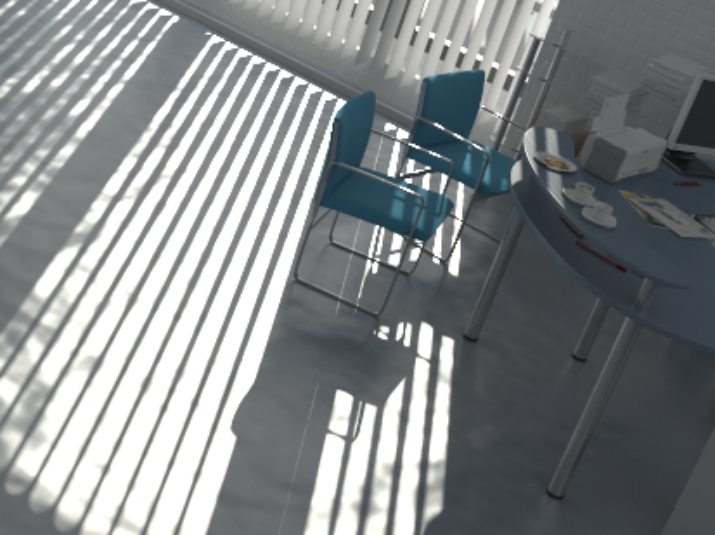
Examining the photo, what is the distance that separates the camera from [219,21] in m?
8.93

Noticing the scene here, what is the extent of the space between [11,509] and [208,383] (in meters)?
1.14

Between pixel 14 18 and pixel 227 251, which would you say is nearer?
pixel 227 251

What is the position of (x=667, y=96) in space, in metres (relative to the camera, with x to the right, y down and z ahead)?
(1.40, -0.78, 7.23)

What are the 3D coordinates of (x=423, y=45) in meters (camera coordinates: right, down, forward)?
(0.35, -1.21, 8.48)

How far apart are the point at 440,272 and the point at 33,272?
6.43 ft

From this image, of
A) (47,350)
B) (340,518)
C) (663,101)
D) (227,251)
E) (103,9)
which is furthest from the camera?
(103,9)

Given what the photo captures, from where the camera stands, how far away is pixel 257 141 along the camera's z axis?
754cm

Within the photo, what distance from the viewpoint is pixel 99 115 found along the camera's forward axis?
720cm

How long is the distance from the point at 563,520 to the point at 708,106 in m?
2.03

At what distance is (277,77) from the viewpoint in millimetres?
8518

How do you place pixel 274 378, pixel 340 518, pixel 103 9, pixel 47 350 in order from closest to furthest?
pixel 340 518 < pixel 47 350 < pixel 274 378 < pixel 103 9

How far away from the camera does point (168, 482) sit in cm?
469

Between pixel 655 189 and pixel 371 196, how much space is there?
1107mm

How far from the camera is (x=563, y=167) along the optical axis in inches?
222

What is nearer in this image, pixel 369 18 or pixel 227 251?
pixel 227 251

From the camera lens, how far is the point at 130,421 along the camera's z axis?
492 cm

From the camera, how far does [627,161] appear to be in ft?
20.1

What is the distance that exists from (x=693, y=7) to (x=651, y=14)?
203 mm

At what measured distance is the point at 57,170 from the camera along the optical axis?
648 cm

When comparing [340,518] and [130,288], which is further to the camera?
[130,288]

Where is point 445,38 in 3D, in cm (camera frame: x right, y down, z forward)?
(47, -124, 843)

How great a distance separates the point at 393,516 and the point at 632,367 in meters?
1.94
